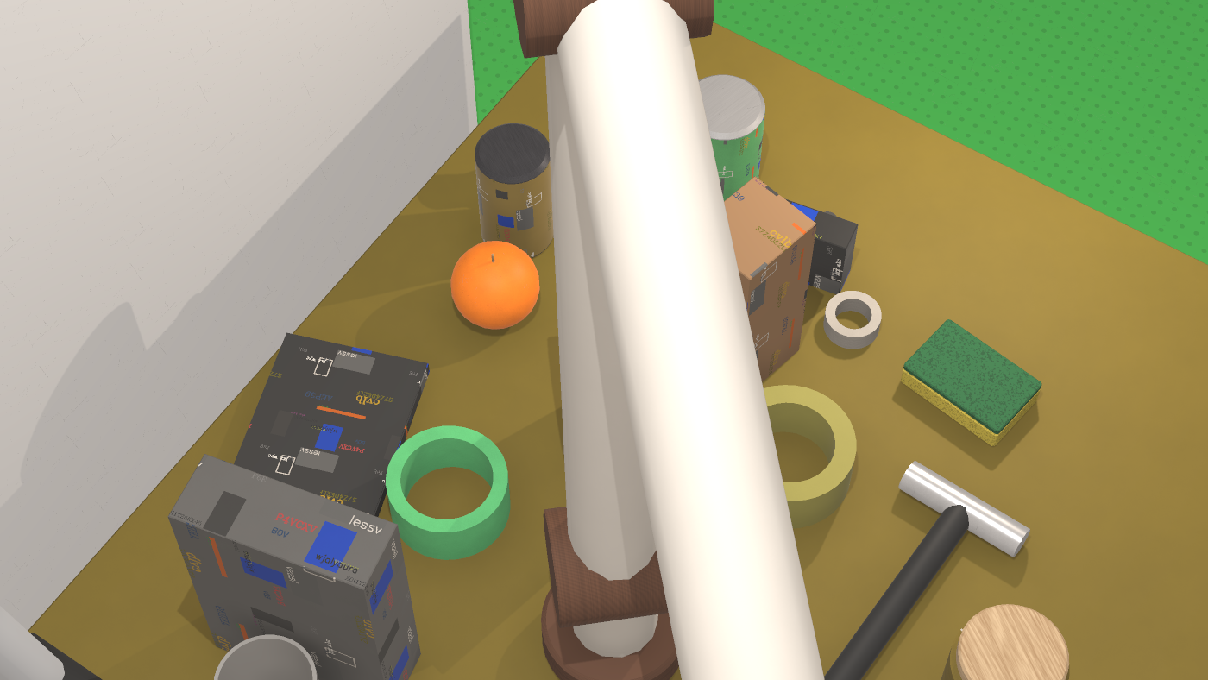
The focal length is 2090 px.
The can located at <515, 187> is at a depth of 1.79m.
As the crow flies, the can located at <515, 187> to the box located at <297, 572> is 0.45m.
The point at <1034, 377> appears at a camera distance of 1.78m.
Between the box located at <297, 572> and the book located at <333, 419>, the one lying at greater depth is the book.
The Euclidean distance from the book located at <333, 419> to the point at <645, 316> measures 0.81m.
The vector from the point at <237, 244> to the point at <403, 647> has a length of 0.63m.
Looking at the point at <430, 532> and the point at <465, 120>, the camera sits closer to the point at <430, 532>.
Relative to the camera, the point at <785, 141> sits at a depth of 1.96m.
